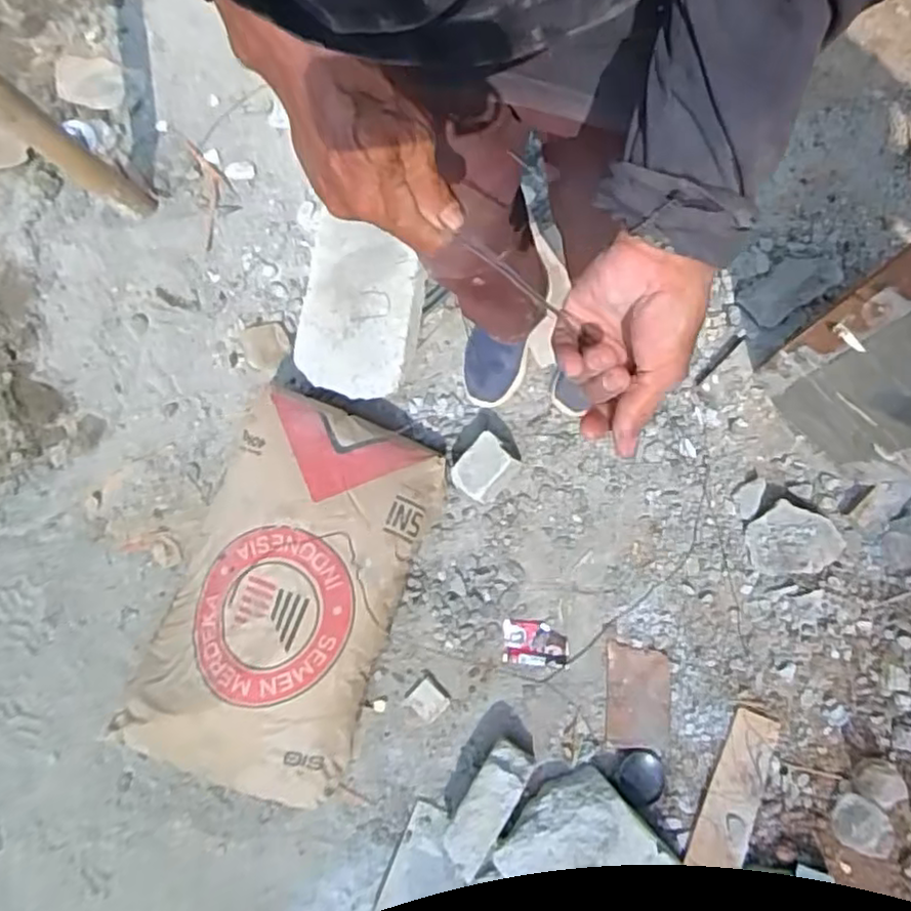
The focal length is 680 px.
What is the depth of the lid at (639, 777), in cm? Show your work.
Edges: (641, 748), (641, 807)
True span ≈ 9.6 cm
Apparent span = 807 − 748 = 59 px
Depth = focal length × true span ÷ apparent span = 680 × 9.6 ÷ 59 = 110.6 cm
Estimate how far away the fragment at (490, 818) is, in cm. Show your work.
Edges: (518, 749), (455, 874)
True span ≈ 21.7 cm
Apparent span = √((518 − 455)² + (874 − 749)²) = 140 px
Depth = focal length × true span ÷ apparent span = 680 × 21.7 ÷ 140 = 105.4 cm
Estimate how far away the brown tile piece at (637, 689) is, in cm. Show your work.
Edges: (637, 647), (635, 747)
True span ≈ 16.8 cm
Apparent span = √((637 − 635)² + (747 − 647)²) = 100 px
Depth = focal length × true span ÷ apparent span = 680 × 16.8 ÷ 100 = 114.2 cm
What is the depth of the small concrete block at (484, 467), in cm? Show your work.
Edges: (503, 442), (461, 493)
True span ≈ 11.6 cm
Apparent span = √((503 − 461)² + (493 − 442)²) = 66 px
Depth = focal length × true span ÷ apparent span = 680 × 11.6 ÷ 66 = 119.5 cm
